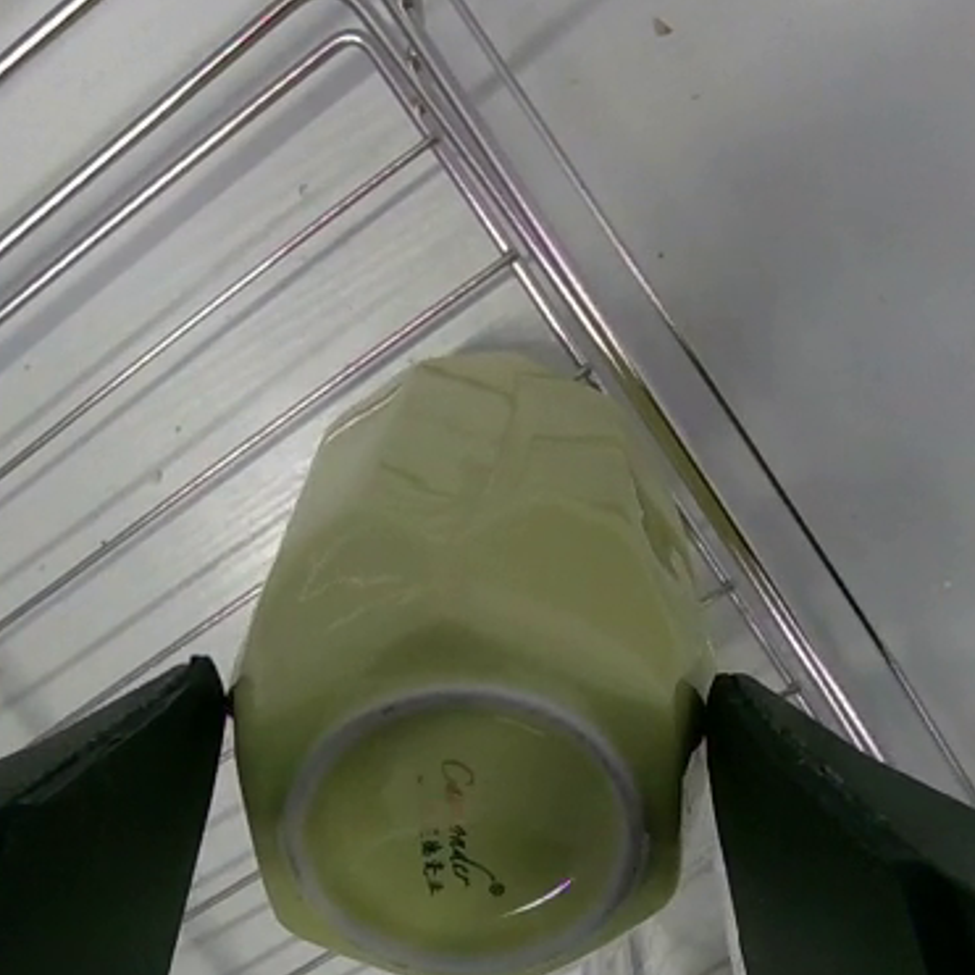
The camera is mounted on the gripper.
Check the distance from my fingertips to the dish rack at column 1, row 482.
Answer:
~19.0 centimeters
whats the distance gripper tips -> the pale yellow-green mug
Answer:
~2.7 centimeters
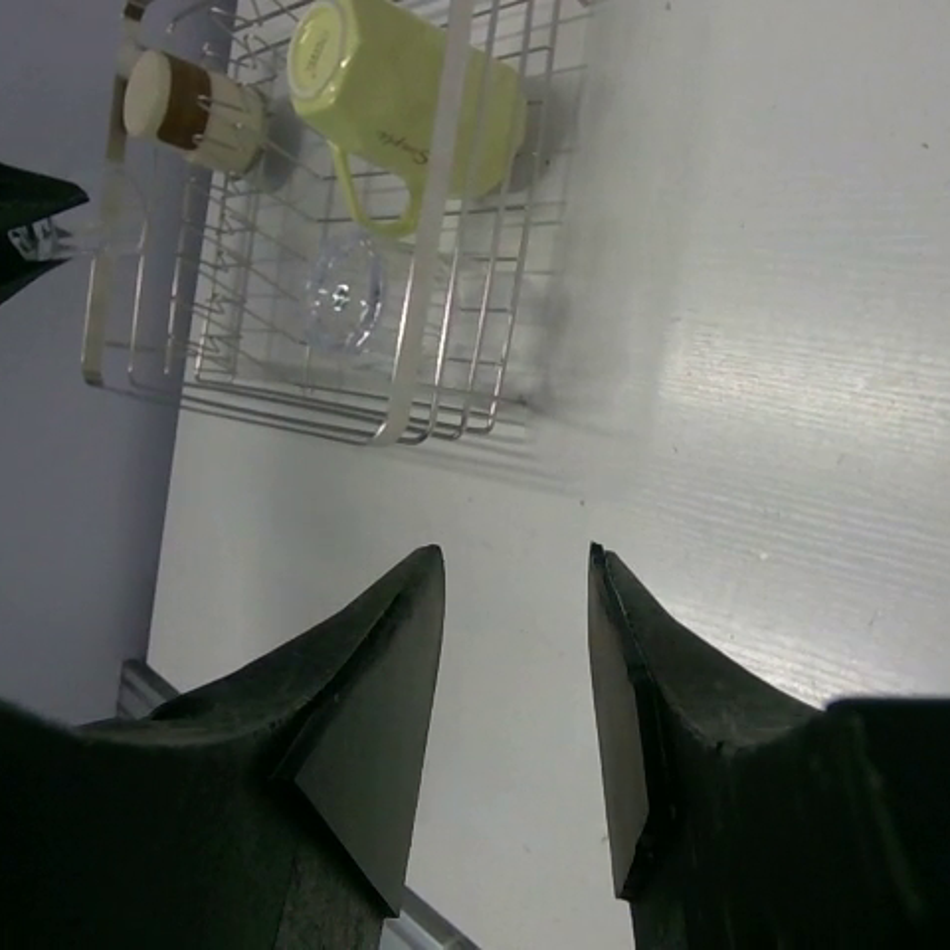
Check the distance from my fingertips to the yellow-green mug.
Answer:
~31.6 centimeters
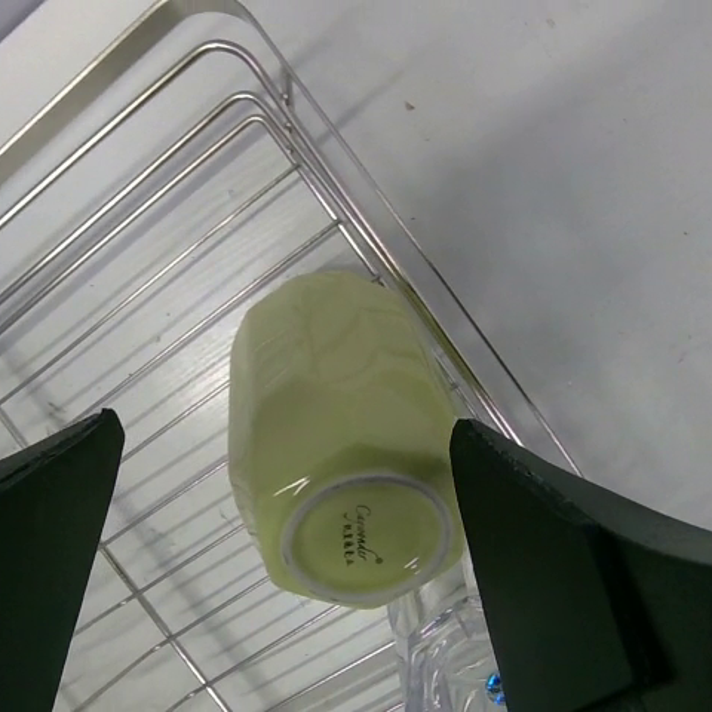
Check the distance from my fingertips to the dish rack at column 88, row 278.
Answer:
~19.6 centimeters
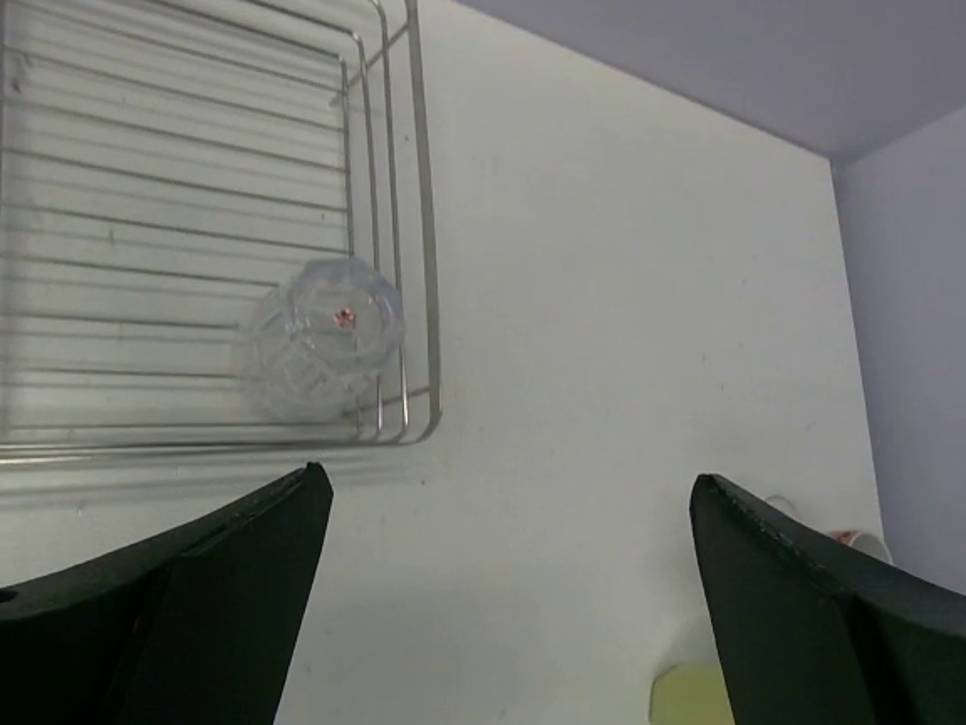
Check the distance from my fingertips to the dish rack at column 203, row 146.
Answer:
~40.0 centimeters
